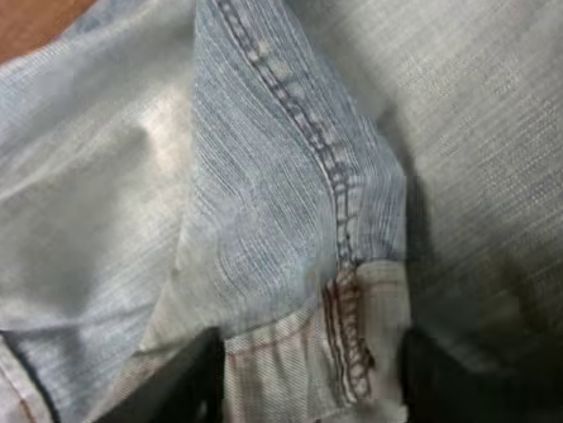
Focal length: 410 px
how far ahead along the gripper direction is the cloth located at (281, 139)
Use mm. 37mm forward.
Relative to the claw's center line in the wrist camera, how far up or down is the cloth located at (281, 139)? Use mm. Should be 38mm up.
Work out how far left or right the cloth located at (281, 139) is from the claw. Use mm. 9mm left.
